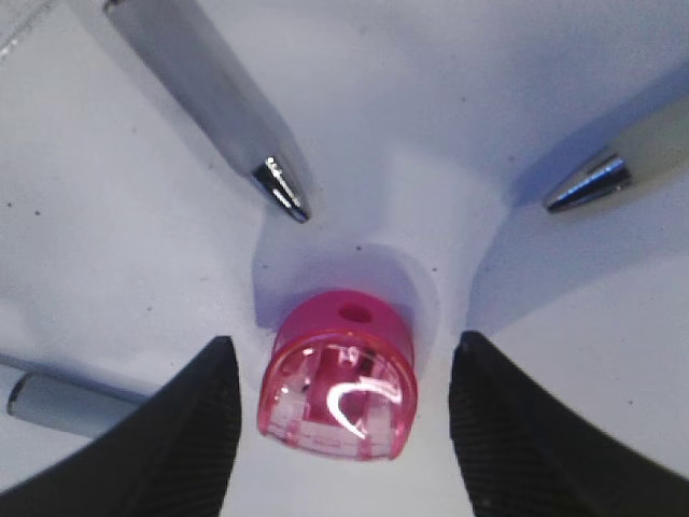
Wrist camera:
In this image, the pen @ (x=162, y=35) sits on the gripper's left.
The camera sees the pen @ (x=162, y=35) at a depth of 9.9 cm.
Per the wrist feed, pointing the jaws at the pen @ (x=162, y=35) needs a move up.
